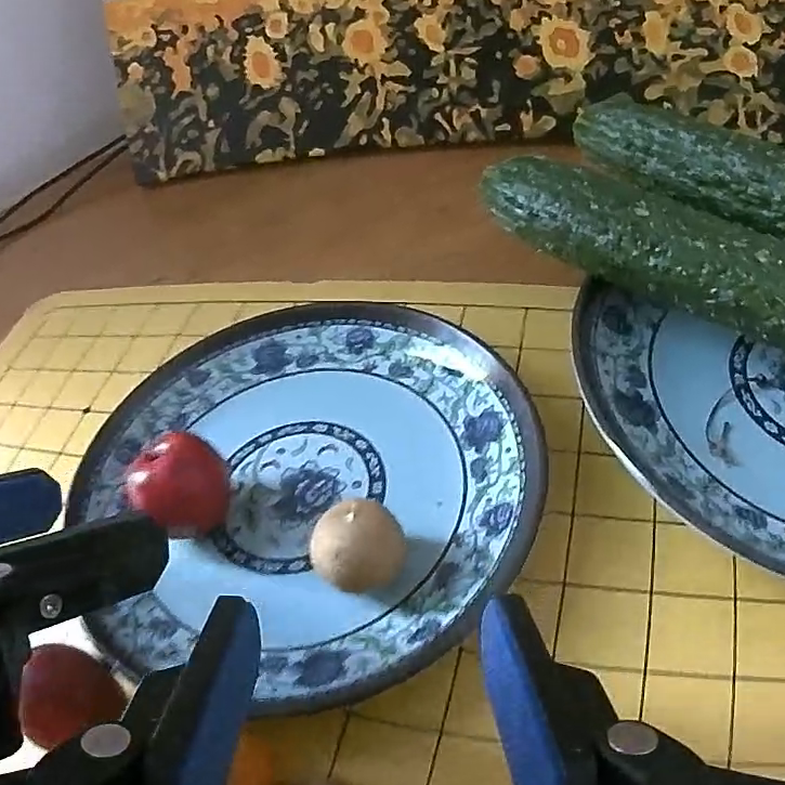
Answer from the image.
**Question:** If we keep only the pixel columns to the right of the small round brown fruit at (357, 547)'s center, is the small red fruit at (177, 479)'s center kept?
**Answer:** No.

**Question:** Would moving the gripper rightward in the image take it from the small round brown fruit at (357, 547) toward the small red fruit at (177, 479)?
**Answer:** No.

